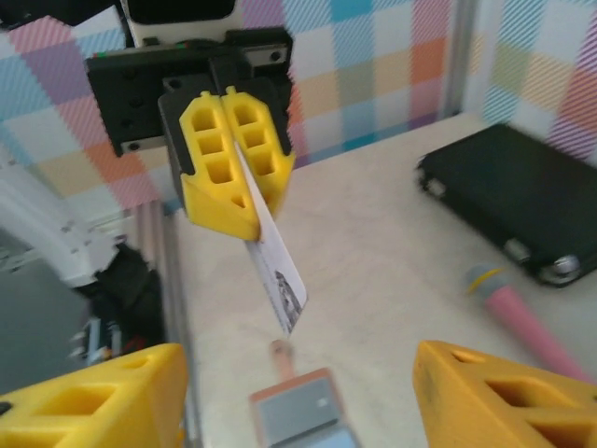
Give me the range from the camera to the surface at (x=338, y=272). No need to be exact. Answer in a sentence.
From the lens, the surface at (x=338, y=272) is about 58cm away.
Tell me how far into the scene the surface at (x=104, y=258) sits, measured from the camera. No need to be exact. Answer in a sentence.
The depth at the surface at (x=104, y=258) is 47cm.
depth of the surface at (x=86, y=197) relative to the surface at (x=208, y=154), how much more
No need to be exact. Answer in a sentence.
From the viewpoint, the surface at (x=86, y=197) is farther than the surface at (x=208, y=154) by approximately 60cm.
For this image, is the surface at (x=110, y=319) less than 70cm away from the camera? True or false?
true
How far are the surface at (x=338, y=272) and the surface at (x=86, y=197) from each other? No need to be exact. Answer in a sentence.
Going straight from the surface at (x=338, y=272) to the surface at (x=86, y=197) covers 55cm.
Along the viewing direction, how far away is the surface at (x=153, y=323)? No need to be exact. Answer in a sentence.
The distance from the camera to the surface at (x=153, y=323) comes out to 55cm.
